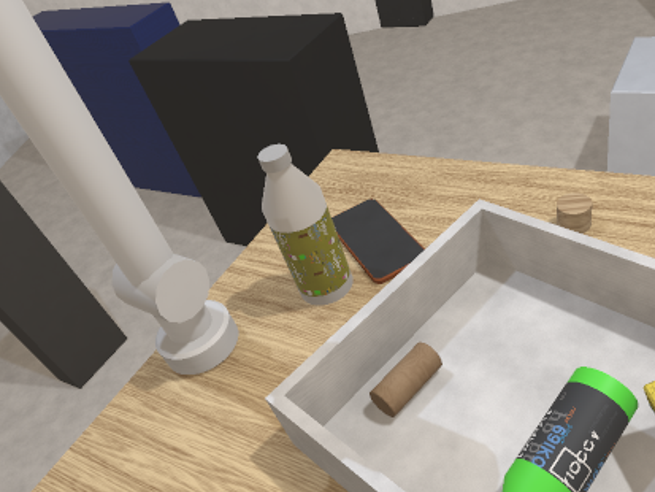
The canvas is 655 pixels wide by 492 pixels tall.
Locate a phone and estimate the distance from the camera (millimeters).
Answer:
[376,240], 707 millimeters

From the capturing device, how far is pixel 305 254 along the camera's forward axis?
61.3 cm

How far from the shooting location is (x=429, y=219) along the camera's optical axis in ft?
2.368

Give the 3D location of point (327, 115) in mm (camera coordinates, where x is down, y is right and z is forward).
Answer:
(-355, 2, 1609)

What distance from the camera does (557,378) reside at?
1.635ft

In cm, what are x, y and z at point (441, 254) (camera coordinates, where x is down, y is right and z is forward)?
(0.9, 11.4, 57.1)

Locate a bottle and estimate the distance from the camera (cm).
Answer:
[560, 461], 38.8 cm

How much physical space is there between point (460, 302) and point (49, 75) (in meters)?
0.416

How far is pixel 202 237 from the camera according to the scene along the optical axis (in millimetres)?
2275

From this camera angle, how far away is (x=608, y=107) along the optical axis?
2171 mm

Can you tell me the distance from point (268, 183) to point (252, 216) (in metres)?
1.420

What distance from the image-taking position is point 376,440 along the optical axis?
19.95 inches

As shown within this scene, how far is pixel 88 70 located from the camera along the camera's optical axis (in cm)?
229.2

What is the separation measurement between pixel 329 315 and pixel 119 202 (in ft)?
0.808

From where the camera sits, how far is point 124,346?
1923 millimetres
